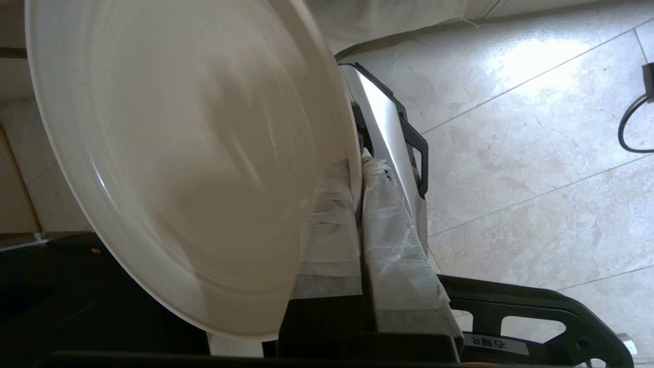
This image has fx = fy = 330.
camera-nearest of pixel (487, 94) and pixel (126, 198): pixel (126, 198)
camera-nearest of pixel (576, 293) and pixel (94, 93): pixel (94, 93)
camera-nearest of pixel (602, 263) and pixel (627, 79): pixel (627, 79)
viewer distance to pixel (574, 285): 107cm
